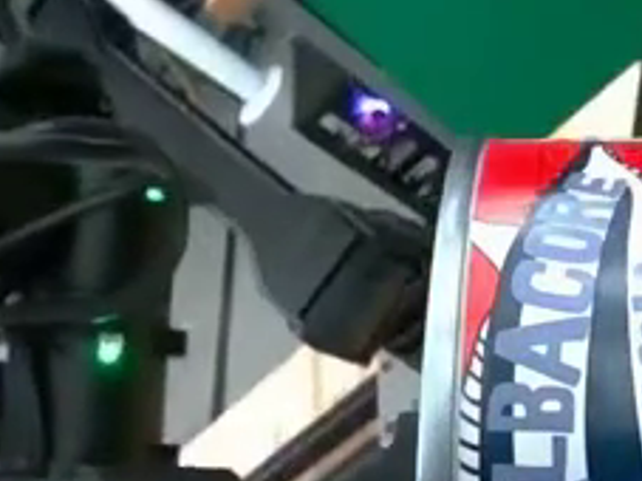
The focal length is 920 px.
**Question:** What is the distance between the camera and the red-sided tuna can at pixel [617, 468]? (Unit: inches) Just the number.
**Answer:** 2.9

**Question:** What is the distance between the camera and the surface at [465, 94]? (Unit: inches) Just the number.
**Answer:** 74.4

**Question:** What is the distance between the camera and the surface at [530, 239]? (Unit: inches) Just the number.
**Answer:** 3.4

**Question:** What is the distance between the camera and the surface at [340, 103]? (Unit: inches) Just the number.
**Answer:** 87.4

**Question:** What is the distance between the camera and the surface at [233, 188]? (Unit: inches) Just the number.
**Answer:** 21.7

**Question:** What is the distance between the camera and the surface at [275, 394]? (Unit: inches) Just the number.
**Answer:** 32.8

